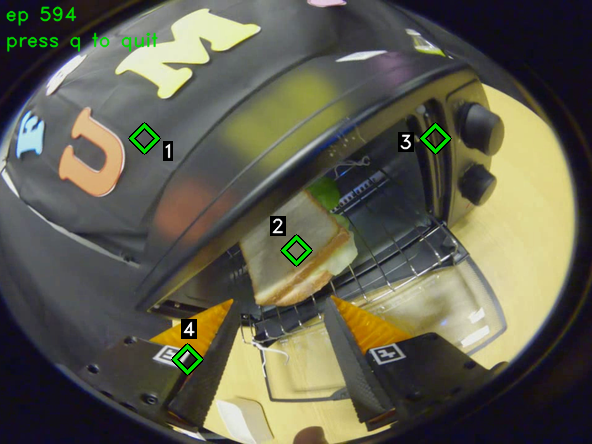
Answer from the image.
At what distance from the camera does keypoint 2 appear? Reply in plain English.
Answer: Approximately 15.6 cm.
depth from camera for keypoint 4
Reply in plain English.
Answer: Looks like 5.1 cm.
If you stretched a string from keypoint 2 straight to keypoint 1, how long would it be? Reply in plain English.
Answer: approx 57.7 cm
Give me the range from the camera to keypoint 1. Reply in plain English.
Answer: Looks like 39.2 cm.
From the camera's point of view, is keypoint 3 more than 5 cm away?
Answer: yes
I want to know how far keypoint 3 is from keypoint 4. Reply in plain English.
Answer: approx 17.4 cm
